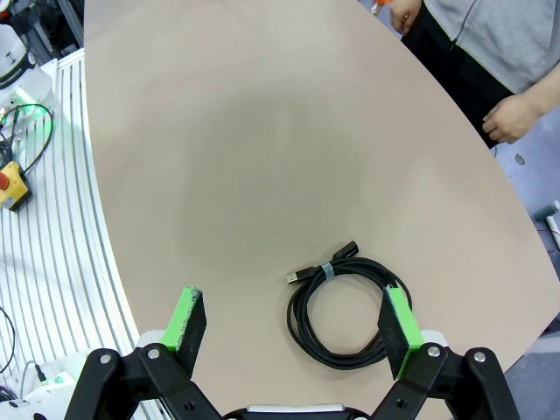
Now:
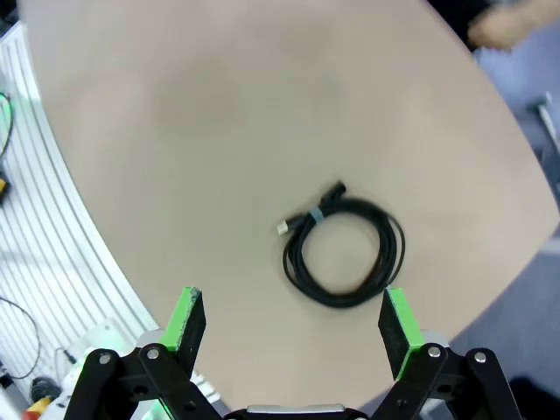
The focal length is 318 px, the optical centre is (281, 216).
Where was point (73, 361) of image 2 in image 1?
[43, 379]
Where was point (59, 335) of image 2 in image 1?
[35, 351]
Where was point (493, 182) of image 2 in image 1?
[500, 262]
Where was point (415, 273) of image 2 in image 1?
hidden
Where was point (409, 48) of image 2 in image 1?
[429, 134]
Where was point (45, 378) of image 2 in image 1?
[7, 389]
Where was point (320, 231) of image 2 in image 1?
[328, 288]
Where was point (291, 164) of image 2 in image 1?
[309, 222]
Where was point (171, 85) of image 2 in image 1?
[211, 132]
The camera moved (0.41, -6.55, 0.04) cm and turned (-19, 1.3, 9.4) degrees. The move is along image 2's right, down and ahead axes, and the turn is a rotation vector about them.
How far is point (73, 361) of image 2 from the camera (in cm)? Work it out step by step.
In image 1: (43, 379)
Lens distortion: too large to triangulate
Depth ~ 45.4 cm
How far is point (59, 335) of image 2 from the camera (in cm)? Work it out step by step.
In image 1: (35, 351)
Lens distortion: too large to triangulate
Depth ~ 50.8 cm
